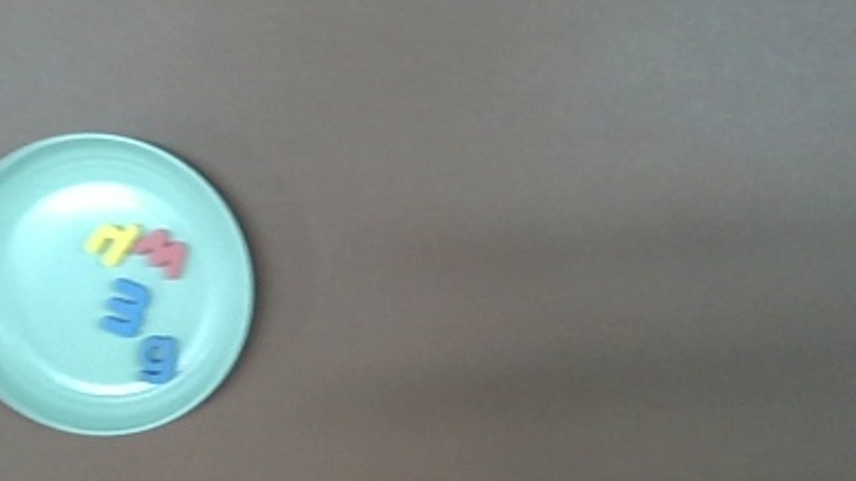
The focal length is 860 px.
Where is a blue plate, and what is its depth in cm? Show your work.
Position in the image: (93, 268)
Opposite edges: (97, 135), (97, 433)
Size in pixels = 433 − 135 = 298 px
Real size ≈ 19.6 cm
Depth = focal length × real size ÷ size in pixels = 860 × 19.6 ÷ 298 = 56.6 cm
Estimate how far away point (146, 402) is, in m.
0.586
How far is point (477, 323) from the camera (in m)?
0.599
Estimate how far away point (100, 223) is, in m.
0.565
